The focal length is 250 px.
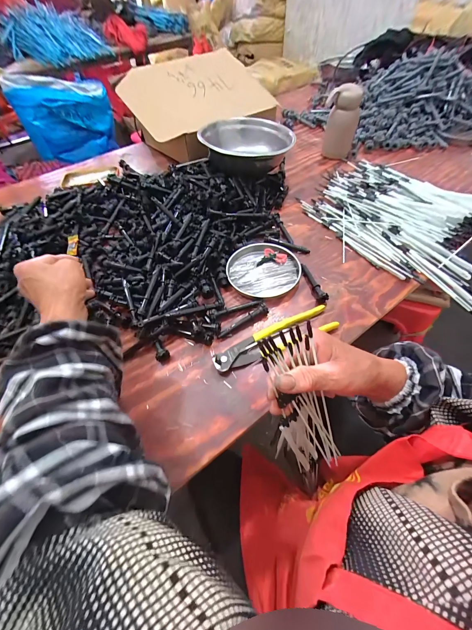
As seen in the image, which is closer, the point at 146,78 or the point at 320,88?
the point at 146,78

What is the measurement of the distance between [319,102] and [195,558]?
122.3 centimetres

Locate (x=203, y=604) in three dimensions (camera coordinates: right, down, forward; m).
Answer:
(-0.014, 0.132, 0.109)

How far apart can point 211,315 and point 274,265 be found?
6.38 inches

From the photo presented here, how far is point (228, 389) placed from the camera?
0.352 m

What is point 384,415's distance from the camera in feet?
0.929

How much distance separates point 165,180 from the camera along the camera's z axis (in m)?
0.565

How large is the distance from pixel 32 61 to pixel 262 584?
226.2 cm

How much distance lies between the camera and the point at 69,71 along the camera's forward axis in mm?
1383

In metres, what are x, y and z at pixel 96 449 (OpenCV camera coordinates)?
(-0.108, 0.105, 0.192)

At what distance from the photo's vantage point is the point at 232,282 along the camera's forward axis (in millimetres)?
459

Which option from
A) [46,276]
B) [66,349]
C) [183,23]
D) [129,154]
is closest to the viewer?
[66,349]

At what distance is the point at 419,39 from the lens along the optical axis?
0.868 metres

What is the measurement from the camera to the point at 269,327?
15.33 inches

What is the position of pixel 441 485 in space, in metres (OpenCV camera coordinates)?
(0.158, 0.131, 0.183)

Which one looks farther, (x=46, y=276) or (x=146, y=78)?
(x=146, y=78)

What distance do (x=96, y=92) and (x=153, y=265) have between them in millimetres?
1582

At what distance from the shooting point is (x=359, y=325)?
401 millimetres

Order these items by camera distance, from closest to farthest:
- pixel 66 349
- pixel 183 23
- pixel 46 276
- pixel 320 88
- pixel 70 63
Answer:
pixel 66 349
pixel 46 276
pixel 320 88
pixel 70 63
pixel 183 23

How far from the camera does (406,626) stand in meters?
0.107

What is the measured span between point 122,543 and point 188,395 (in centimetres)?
22.6

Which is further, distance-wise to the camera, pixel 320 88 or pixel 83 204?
pixel 320 88

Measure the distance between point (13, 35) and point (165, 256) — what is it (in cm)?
184.5
